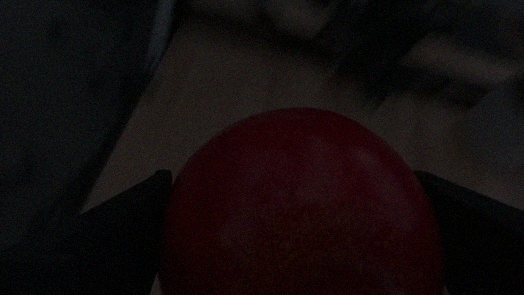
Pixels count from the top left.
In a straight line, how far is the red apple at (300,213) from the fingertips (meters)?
About 0.034 m.
